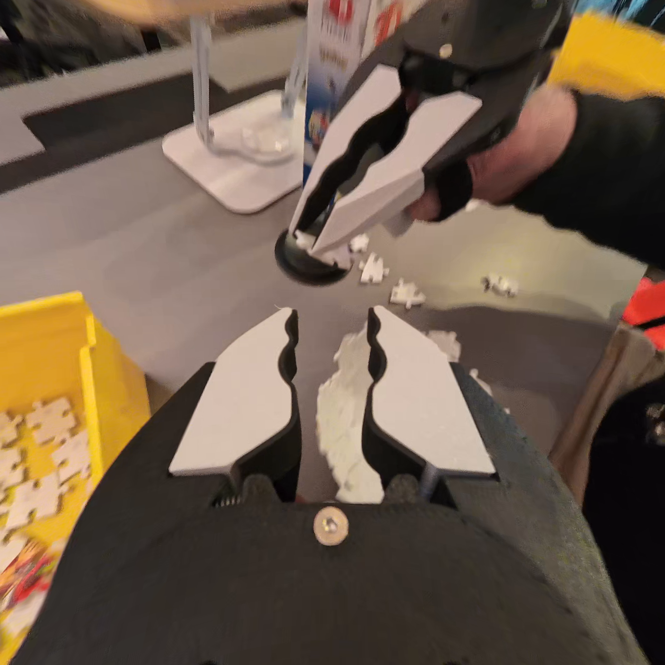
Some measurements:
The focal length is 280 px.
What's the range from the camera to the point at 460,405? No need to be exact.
I'd say 3 inches.

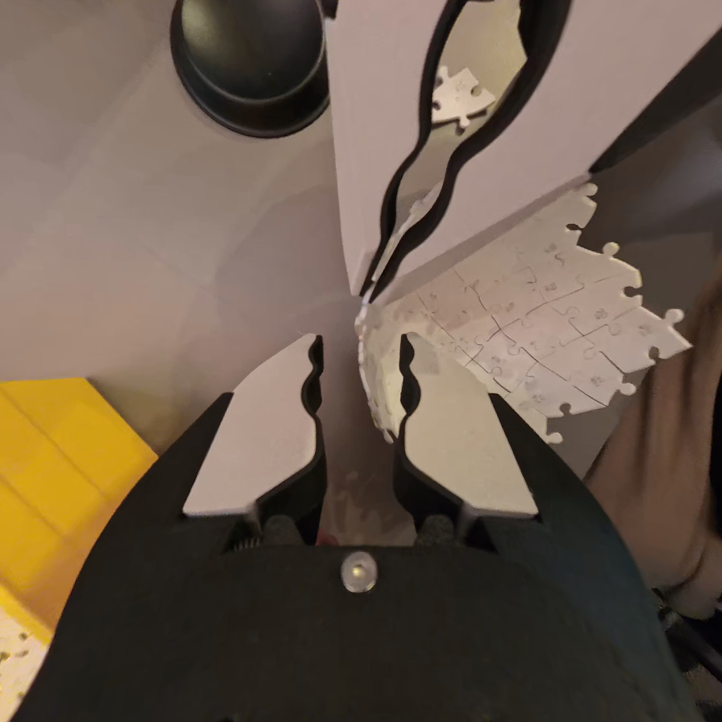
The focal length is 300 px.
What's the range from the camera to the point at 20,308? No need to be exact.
I'd say 7 inches.

